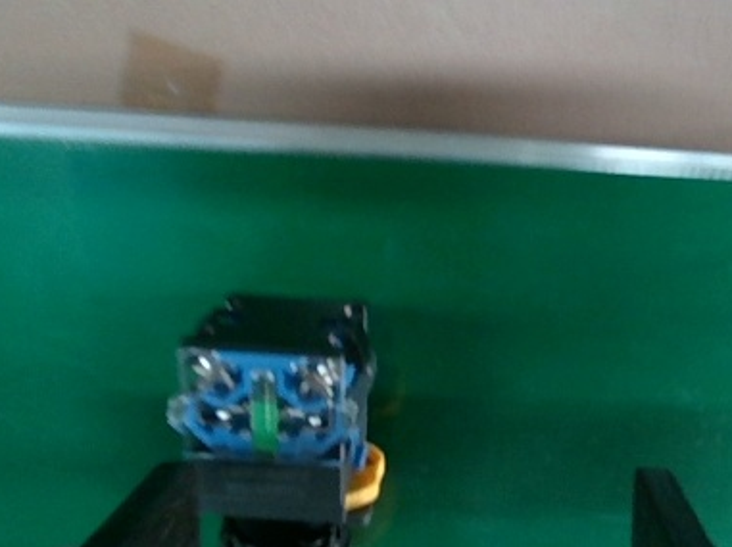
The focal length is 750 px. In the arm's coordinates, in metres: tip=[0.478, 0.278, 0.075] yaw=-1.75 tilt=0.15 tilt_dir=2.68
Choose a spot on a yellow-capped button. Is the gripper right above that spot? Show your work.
Yellow-capped button: at (271, 511)
Where the gripper would land: (427, 457)
Error right in the image ≈ -0.029 m
Error up in the image ≈ 0.004 m
Image right, in the arm's axes = (cos(yaw), sin(yaw)) = (cos(-1.75), sin(-1.75)) = (-0.178, -0.984)
Image up, in the arm's axes = (-sin(yaw), cos(yaw)) = (0.984, -0.178)
Move = error right * image right + error up * image up = -0.029 * (-0.178, -0.984) + 0.004 * (0.984, -0.178) = (0.009, 0.028) m
Goal = tip + move = (0.478, 0.278) + (0.009, 0.028) = (0.487, 0.306) m
Distance to move = sqrt(0.009^2 + 0.028^2) = 0.029 m
Lined up (within 0.02 m)? 0.029 >= 0.02, so no
